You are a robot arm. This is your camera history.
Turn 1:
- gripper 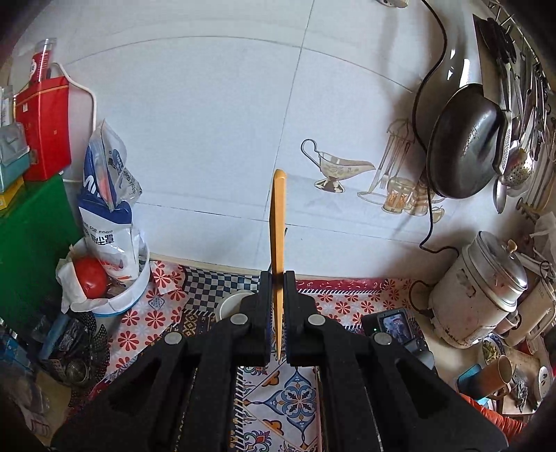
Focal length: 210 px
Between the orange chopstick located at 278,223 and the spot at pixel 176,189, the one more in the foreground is the orange chopstick located at 278,223.
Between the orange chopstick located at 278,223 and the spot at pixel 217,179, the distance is 261mm.
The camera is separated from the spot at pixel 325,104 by 273mm.
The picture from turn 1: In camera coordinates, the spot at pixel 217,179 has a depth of 336mm.
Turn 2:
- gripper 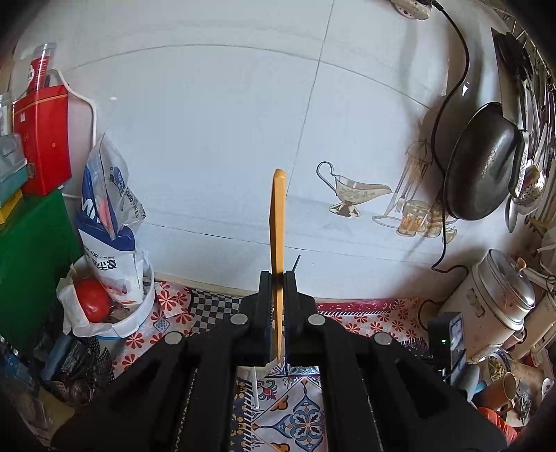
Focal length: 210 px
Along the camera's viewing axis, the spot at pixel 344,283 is 430mm out.
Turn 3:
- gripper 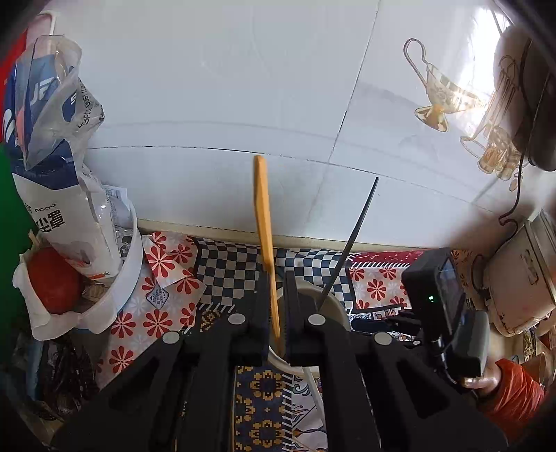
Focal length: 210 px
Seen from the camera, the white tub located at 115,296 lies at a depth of 161mm.
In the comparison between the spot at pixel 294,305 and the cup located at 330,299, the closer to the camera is the spot at pixel 294,305.
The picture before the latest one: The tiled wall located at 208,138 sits 267mm from the camera.
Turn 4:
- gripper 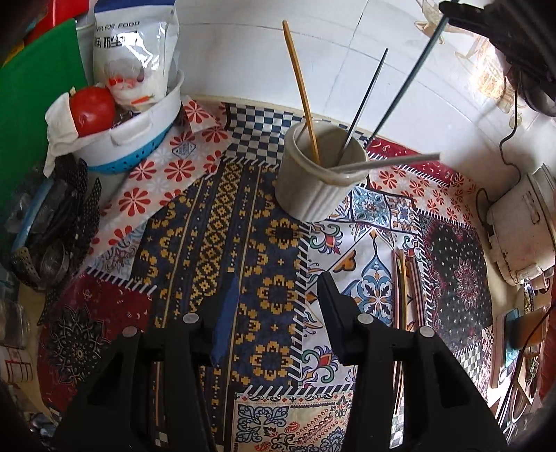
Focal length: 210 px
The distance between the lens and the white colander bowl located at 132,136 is 166mm.
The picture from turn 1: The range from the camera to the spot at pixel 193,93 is 253mm.
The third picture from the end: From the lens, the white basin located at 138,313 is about 266mm away.
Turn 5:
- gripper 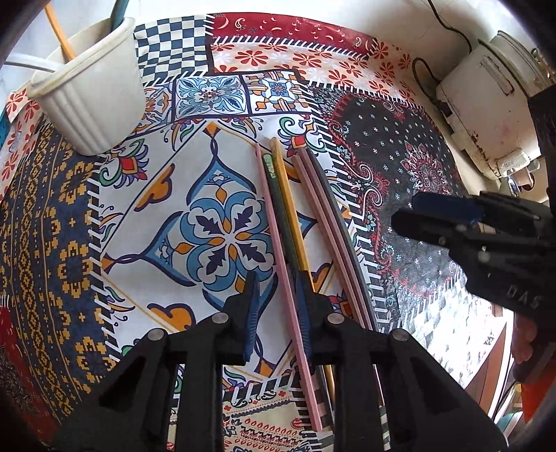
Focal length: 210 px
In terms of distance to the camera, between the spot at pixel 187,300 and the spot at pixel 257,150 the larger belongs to the spot at pixel 257,150.
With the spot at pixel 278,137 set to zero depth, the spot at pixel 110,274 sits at -62mm.
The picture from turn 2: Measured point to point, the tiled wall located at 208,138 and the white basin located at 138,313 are 289mm apart.
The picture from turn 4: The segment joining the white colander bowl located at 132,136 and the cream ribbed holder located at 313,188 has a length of 193mm.
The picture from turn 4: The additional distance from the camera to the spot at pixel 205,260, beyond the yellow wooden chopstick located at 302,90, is 29mm.
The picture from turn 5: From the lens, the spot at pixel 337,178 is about 175mm away.
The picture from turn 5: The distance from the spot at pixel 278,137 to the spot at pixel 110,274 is 169mm.
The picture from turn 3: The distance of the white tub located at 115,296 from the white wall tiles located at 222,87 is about 226mm.
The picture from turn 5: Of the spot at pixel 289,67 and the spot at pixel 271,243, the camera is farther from the spot at pixel 289,67.
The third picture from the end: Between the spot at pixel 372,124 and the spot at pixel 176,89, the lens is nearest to the spot at pixel 176,89.
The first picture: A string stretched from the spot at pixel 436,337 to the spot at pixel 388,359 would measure 597mm.
